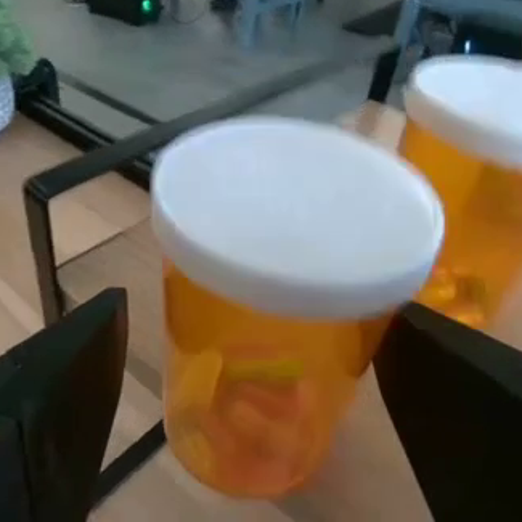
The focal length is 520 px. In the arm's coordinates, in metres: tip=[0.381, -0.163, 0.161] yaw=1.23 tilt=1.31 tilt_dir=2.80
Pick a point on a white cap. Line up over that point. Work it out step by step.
White cap: pixel (299, 214)
Spot straight below the gripper: (249, 317)
Gap right in the picture ~ 0.005 m
Gap up in the picture ~ -0.010 m, ignoring height (the point only appears above the landing spot because of the viewpoint)
Picture right, in the arm's axes = (cos(yaw), sin(yaw)) = (cos(1.23), sin(1.23)) = (0.334, 0.942)
Picture up, in the arm's axes = (-sin(yaw), cos(yaw)) = (-0.942, 0.334)
Move = gap right * picture right + gap up * picture up = 0.005 * (0.334, 0.942) + (-0.010) * (-0.942, 0.334) = (0.011, 0.001) m
Goal = tip + move = (0.381, -0.163) + (0.011, 0.001) = (0.392, -0.162) m
Length of the move = sqrt(0.011**2 + 0.001**2) = 0.011 m
Lined up before the move (within 0.02 m)? 0.011 < 0.02, so yes
